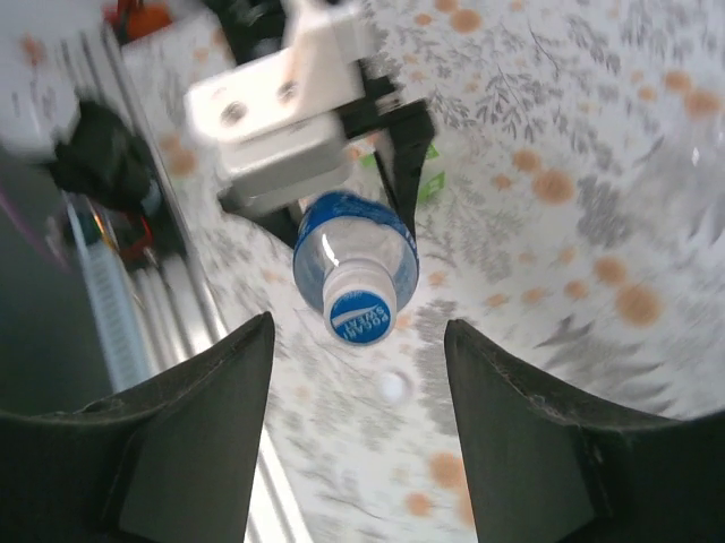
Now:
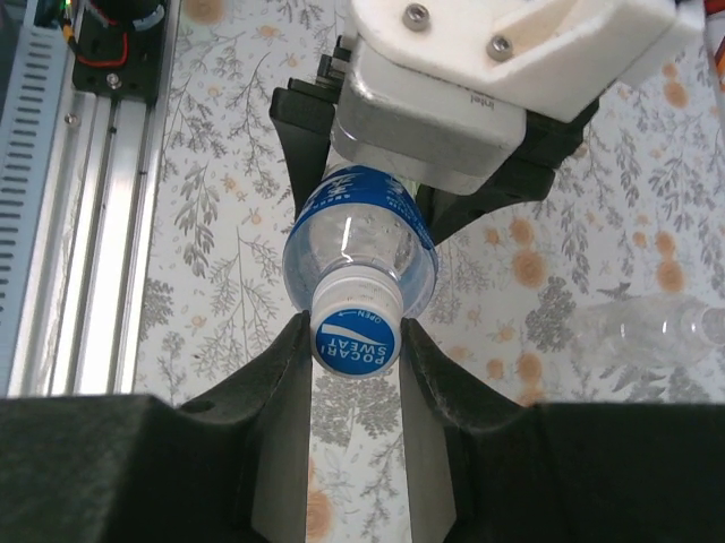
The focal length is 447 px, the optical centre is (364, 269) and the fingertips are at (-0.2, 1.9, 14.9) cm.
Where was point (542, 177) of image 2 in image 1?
[417, 122]
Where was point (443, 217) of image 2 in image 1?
[397, 190]
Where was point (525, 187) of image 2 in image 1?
[414, 135]
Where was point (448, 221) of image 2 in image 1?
[402, 191]
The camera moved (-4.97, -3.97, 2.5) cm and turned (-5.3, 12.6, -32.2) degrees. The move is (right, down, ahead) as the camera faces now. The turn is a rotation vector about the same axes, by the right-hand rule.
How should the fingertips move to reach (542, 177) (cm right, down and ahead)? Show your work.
Match in image 1: (417, 122)
Lens distortion: small
With the camera's turn undone = (417, 122) rotated by (5.3, -12.6, 32.2) degrees = (406, 105)
Shift in x = 406 − 542 = -136 px
Pixels from centre = 406 − 364 = 42 px
Depth = (focal length × move right − pixels from centre × move ahead) / shift = (447 × (-4.97) − 42 × 2.5) / (-136) = (-2221.59 − 105) / (-136) = -2326.59 / (-136) = 17.1 cm
Right of the camera = (x − centre x) × depth / focal length = (542 − 364) × 17.1 / 447 = 6.8 cm
Down from the camera = (y − centre y) × depth / focal length = (177 − 269) × 17.1 / 447 = -3.5 cm
Offset = (right, down, depth) − fingertips = (6.8, -3.5, 17.1) − (-0.2, 1.9, 14.9) = (7.0, -5.4, 2.2) cm
Would closing now pinch that exact spot? no
